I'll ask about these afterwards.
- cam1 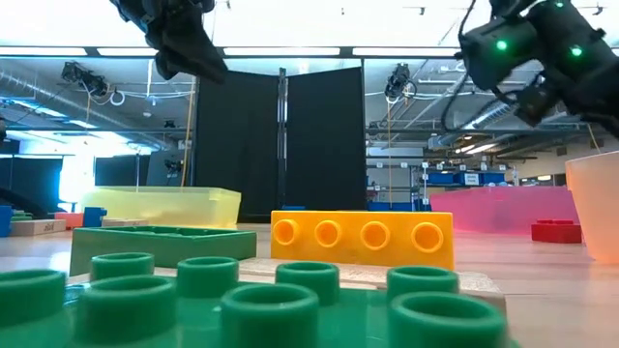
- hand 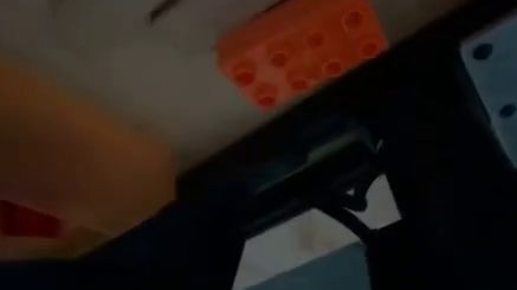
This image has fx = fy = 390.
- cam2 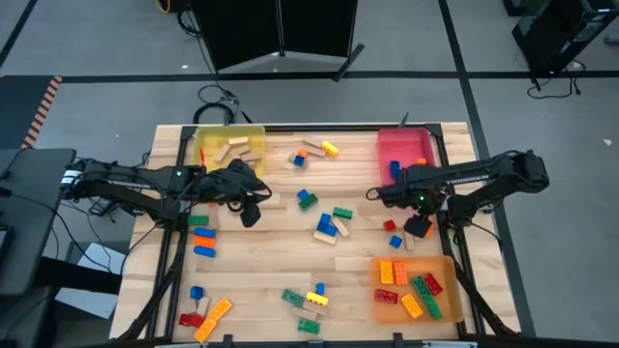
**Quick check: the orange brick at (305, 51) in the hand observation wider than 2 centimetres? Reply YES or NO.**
YES.

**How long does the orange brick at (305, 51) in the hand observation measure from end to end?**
Measured end to end, the orange brick at (305, 51) in the hand observation is approximately 6.2 centimetres.

